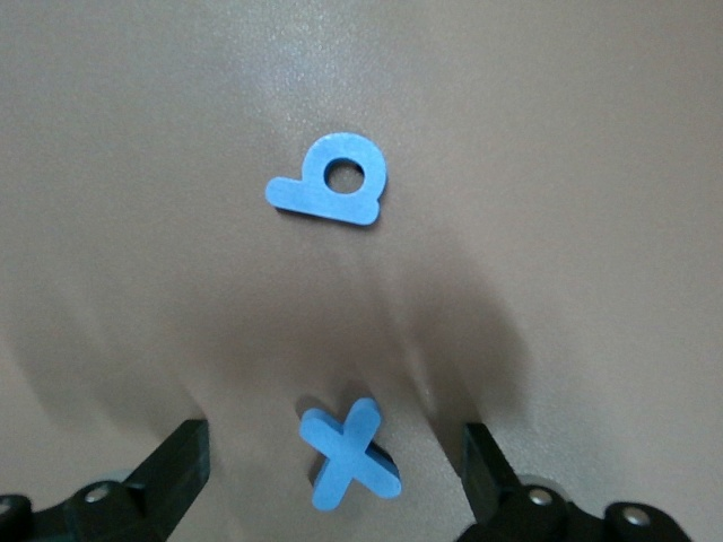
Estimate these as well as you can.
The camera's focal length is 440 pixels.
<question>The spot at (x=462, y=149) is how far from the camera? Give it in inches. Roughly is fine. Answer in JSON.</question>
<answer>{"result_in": 5}</answer>
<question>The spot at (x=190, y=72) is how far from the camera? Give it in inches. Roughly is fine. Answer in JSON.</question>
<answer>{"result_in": 5}</answer>
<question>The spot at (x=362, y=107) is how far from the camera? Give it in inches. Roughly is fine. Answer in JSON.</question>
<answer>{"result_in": 5}</answer>
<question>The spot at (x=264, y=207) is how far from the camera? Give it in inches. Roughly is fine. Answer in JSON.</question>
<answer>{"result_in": 5}</answer>
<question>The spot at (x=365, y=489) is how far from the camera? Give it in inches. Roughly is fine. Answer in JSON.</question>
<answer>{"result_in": 6}</answer>
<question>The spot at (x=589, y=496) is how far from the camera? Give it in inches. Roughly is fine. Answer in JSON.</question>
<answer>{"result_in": 6}</answer>
